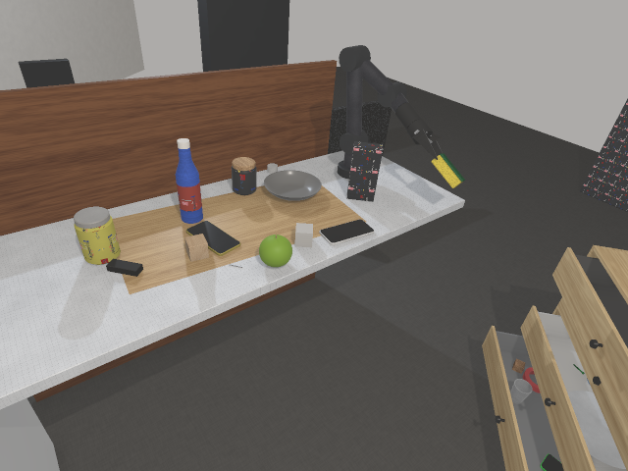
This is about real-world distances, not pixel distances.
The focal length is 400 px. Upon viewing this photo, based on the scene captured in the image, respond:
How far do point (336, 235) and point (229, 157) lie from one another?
0.681m

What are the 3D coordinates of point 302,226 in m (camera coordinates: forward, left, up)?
(1.071, 0.030, 0.025)

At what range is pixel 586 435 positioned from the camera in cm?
132.7

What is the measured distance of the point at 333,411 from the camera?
5.480ft

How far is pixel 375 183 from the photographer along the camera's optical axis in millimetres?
1256

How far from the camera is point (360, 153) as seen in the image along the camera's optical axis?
3.958 ft

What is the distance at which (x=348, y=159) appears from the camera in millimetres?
1391

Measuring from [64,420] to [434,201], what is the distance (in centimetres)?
160.7

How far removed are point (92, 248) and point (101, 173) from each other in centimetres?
49.2

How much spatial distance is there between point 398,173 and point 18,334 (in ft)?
3.954

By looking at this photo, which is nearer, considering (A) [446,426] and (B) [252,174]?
(B) [252,174]

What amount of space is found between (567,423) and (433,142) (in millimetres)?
970

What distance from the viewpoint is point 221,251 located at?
1017 millimetres

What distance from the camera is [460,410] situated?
5.636ft

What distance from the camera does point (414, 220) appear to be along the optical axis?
122.4 centimetres

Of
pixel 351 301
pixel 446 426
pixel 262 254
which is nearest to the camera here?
pixel 262 254

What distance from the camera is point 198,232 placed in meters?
1.078

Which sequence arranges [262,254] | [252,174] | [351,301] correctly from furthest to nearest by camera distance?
[351,301]
[252,174]
[262,254]

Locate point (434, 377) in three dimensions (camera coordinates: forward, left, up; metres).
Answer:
(1.845, -0.550, -0.649)

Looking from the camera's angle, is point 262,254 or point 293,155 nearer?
point 262,254

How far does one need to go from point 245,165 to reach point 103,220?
0.447 metres

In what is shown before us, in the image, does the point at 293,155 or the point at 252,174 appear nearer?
the point at 252,174

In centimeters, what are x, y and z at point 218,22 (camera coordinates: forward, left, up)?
(243.0, 57.6, 128.6)
